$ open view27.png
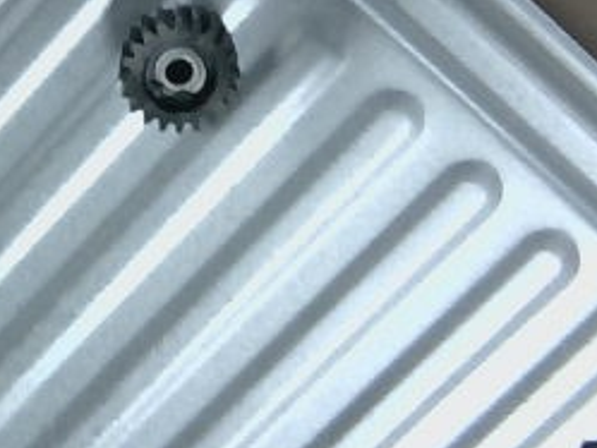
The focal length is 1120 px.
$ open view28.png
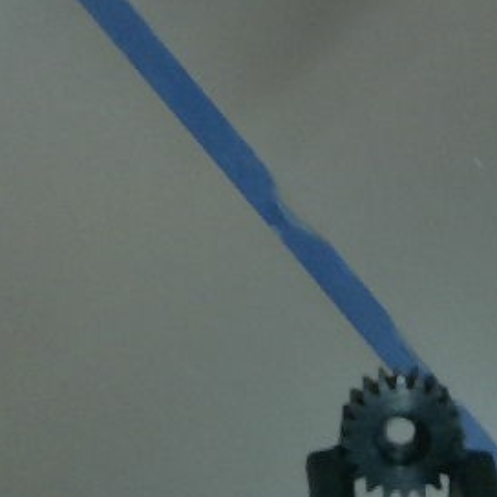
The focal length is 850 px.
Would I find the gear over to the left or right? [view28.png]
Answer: Right
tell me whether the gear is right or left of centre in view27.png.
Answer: Left
